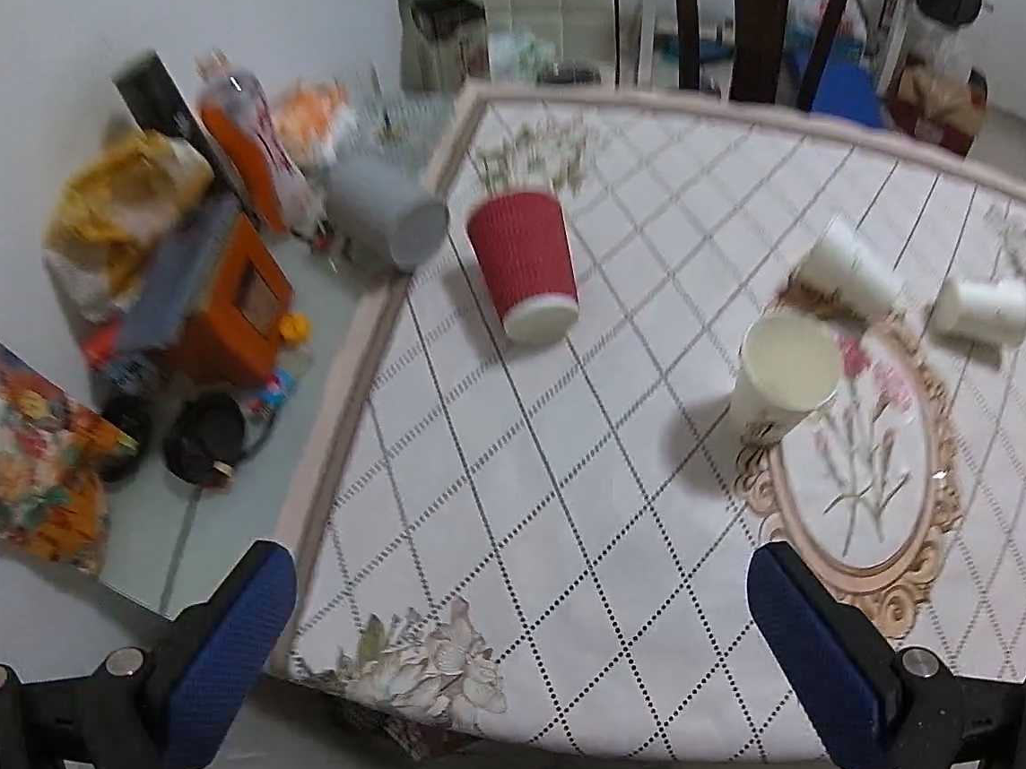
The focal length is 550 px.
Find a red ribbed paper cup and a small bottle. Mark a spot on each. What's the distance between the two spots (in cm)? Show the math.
Red ribbed paper cup: pixel (516, 230), depth: about 42.7 cm
Small bottle: pixel (232, 105), depth: about 42.1 cm
Difference across the image: about 30.3 cm
Depth difference = 42.7 - 42.1 = 0.6 cm
Distance = sqrt(difference across the image^2 + depth difference^2) = sqrt(30.3^2 + 0.6^2) = 30.3 cm
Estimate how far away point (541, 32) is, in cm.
119.1
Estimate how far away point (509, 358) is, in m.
0.459
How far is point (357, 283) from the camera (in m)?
0.523
